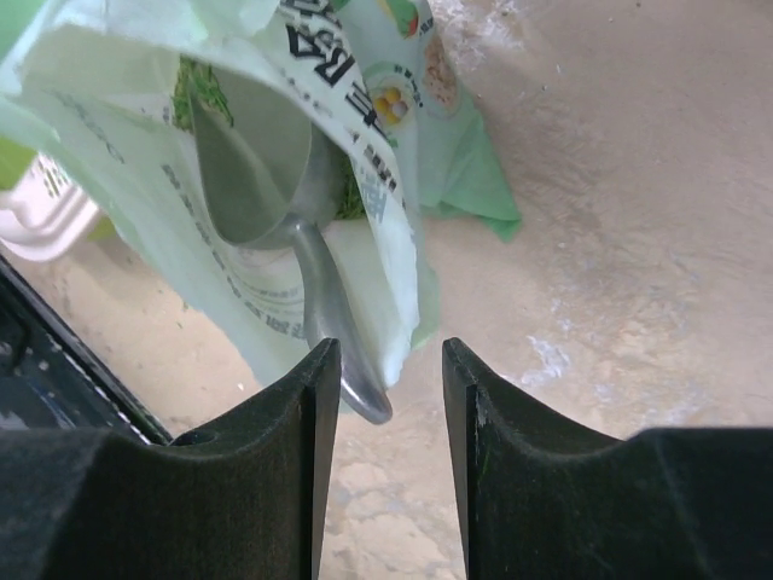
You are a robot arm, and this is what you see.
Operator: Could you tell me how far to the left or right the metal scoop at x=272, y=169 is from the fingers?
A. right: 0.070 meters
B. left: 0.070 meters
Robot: B
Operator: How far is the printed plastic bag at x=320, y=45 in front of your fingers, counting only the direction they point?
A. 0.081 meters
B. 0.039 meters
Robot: A
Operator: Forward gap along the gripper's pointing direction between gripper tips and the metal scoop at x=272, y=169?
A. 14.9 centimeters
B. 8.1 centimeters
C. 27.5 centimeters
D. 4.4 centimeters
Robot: A
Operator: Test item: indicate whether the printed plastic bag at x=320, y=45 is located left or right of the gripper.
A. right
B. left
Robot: B
